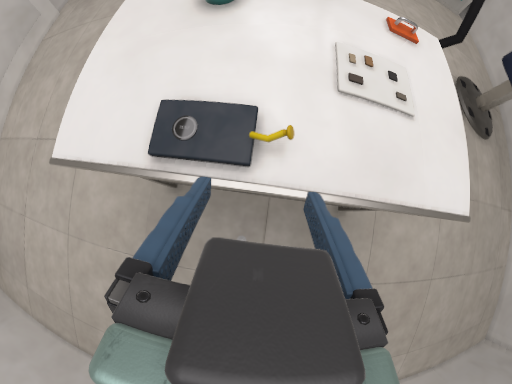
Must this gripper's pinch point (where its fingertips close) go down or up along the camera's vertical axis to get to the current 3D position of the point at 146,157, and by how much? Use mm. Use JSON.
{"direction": "up", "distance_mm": 57}

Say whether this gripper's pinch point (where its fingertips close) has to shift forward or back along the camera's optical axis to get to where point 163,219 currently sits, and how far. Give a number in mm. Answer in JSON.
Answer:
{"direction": "back", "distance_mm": 64}

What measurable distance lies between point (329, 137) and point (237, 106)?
0.503 ft

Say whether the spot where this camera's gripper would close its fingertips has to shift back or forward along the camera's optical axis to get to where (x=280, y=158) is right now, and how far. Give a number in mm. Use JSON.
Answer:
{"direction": "forward", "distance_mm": 150}

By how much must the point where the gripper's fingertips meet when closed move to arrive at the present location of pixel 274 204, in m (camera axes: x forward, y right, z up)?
(0.865, 0.087, -0.059)

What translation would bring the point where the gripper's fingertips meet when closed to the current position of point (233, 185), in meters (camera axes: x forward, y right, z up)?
(0.138, -0.034, 0.011)

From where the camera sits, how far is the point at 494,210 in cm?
111.2

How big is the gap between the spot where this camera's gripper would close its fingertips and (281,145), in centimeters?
17.2

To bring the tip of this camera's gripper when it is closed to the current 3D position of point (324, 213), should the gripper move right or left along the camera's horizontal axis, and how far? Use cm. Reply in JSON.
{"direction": "right", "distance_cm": 4.2}

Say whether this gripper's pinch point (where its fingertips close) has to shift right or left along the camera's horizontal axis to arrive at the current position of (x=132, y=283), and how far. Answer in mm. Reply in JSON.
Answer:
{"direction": "left", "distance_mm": 40}

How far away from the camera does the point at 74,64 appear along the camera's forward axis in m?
1.067

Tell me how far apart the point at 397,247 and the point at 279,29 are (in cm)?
123.4

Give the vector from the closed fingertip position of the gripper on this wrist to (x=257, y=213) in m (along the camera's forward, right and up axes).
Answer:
(0.858, 0.005, -0.102)

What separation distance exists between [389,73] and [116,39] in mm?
601

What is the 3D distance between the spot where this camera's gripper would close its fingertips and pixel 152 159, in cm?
22.4

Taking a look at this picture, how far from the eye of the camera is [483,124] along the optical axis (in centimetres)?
111.8

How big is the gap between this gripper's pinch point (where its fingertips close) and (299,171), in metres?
0.165

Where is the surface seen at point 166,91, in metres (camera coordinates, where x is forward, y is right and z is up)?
(0.321, -0.155, 0.174)

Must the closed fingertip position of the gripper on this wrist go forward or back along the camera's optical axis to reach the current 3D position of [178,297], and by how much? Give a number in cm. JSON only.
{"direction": "back", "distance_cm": 11.4}

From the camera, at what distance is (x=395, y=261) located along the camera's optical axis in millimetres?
1033
